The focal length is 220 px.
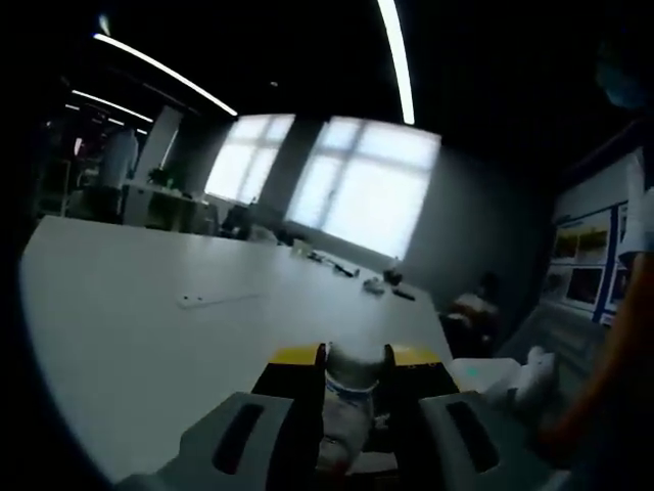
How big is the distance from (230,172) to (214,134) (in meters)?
1.41

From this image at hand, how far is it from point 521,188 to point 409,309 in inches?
98.23

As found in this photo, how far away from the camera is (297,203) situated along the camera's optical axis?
302.1 centimetres

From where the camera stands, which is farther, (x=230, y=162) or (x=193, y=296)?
(x=230, y=162)

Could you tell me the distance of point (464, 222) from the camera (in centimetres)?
234.0

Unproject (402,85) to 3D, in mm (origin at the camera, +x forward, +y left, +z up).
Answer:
(1603, -523, 1618)

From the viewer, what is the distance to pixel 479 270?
7.400 ft

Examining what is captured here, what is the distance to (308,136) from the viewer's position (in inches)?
120.28

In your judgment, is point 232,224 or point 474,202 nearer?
point 474,202

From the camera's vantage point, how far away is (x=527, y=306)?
196.7 centimetres

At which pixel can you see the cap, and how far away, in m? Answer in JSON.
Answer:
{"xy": [353, 370], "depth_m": 0.103}

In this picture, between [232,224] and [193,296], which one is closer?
[193,296]

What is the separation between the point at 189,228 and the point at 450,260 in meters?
3.64

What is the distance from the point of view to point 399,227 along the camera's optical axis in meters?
2.59

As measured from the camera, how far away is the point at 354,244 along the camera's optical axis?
9.011 ft

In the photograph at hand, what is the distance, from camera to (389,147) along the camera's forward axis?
2.67m

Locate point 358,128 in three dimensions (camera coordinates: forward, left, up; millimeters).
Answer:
(2824, -147, 1819)

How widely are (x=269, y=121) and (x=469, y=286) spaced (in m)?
4.23
